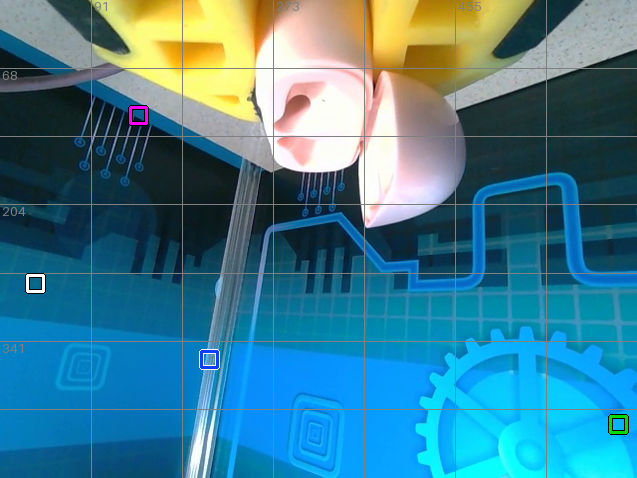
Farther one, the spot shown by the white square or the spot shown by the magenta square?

The spot shown by the magenta square

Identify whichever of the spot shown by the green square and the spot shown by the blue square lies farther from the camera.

The spot shown by the blue square

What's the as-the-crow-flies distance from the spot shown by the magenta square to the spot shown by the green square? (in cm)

88.2 cm

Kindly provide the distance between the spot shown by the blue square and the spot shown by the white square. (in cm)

35.9 cm

